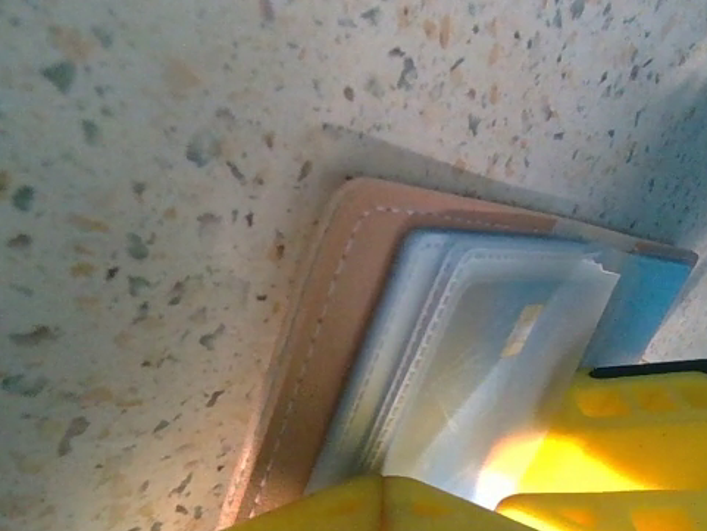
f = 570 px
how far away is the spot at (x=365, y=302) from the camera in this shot 7.5 cm
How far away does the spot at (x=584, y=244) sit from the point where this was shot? 10.9 cm
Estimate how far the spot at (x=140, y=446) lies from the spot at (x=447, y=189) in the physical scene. 5.5 cm
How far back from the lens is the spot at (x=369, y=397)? 8.0 cm
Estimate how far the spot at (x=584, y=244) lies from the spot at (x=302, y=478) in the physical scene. 6.9 cm
